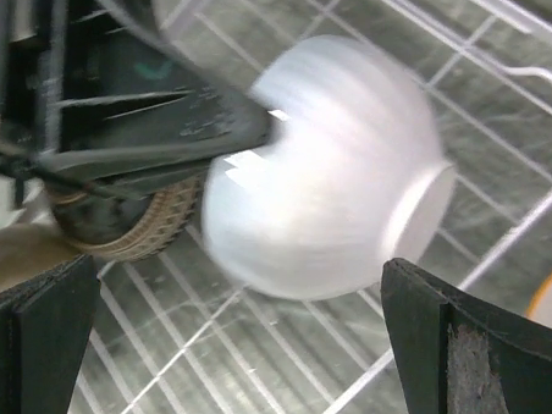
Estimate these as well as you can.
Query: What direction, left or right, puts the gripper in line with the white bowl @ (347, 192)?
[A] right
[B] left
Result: A
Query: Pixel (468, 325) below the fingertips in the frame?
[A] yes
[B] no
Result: A
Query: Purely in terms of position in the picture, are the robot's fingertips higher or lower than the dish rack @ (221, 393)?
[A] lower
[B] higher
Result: B
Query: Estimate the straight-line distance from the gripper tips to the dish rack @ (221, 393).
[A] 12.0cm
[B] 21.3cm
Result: B
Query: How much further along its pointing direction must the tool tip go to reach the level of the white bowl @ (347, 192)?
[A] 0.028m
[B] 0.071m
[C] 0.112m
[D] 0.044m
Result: A
